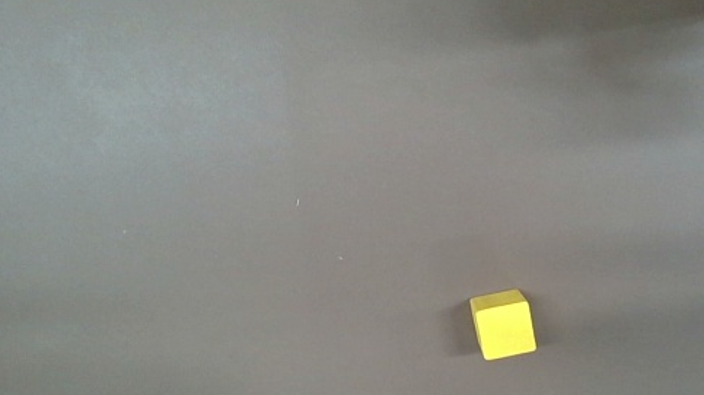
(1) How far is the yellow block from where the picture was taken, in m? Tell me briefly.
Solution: Close to 0.523 m.
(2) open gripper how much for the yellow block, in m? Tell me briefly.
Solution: Close to 0.052 m.
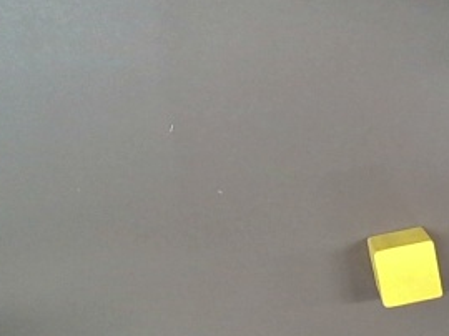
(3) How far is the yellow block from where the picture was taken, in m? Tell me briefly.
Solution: Close to 0.523 m.
